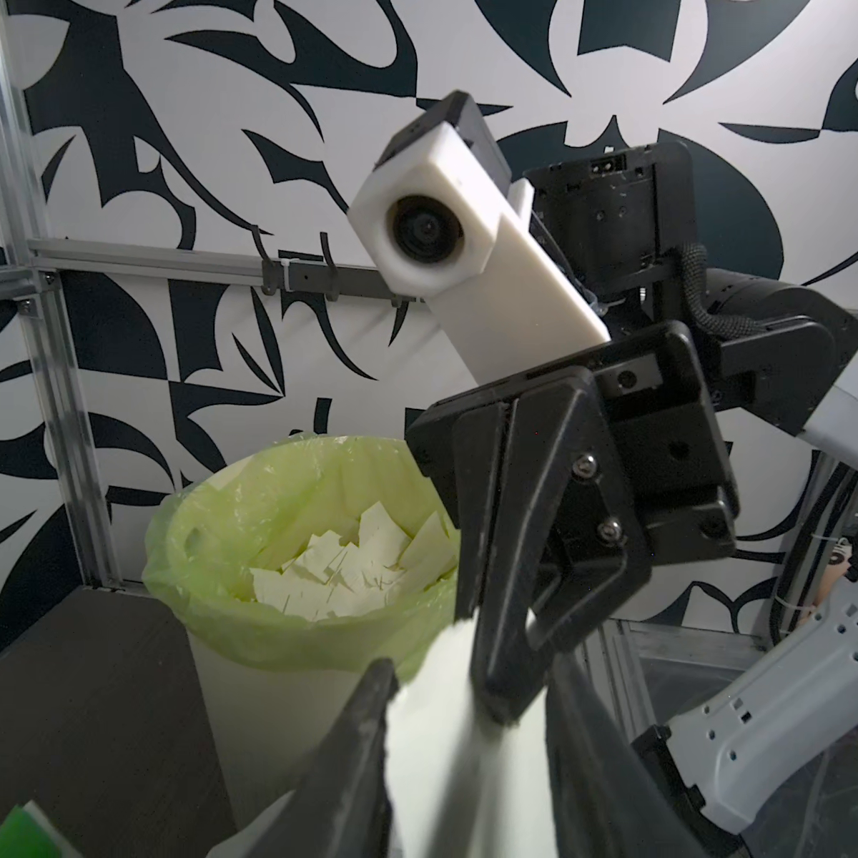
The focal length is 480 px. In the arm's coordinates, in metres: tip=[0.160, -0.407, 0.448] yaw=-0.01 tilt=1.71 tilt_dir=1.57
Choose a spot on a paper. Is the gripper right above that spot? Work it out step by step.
Paper: pixel (439, 758)
Where the gripper would land: (465, 686)
Error right in the image ≈ -0.004 m
Error up in the image ≈ -0.010 m
Image right, in the arm's axes = (cos(yaw), sin(yaw)) = (cos(-0.01), sin(-0.01)) = (1.000, -0.010)
Image up, in the arm's axes = (-sin(yaw), cos(yaw)) = (0.010, 1.000)
Move = error right × image right + error up × image up = -0.004 × (1.000, -0.010) + (-0.010) × (0.010, 1.000) = (-0.004, -0.010) m
Goal = tip + move = (0.160, -0.407) + (-0.004, -0.010) = (0.156, -0.417) m
Length of the move = √((-0.004)² + (-0.010)²) = 0.011 m
Lined up (within 0.02 m)? 0.011 < 0.02, so yes
